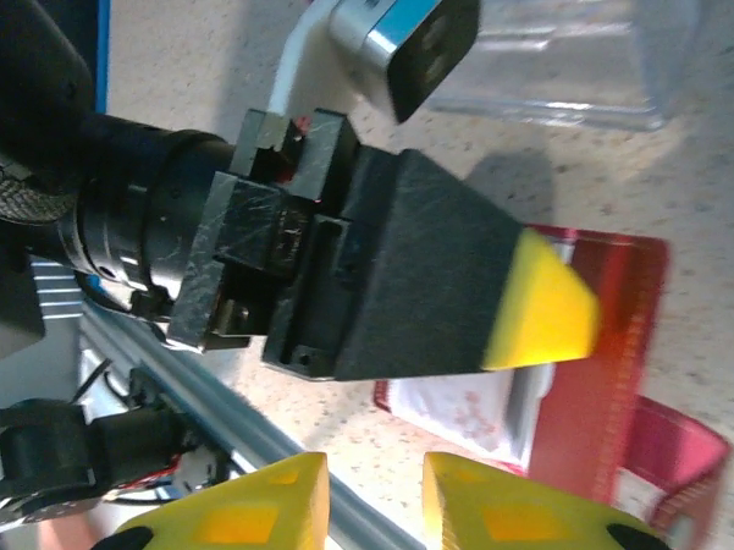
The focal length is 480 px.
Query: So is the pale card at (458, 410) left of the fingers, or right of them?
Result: right
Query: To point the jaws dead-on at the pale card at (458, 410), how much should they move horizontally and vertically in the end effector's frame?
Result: right by 1.5 in; down by 2.5 in
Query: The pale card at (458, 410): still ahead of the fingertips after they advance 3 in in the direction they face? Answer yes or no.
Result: yes
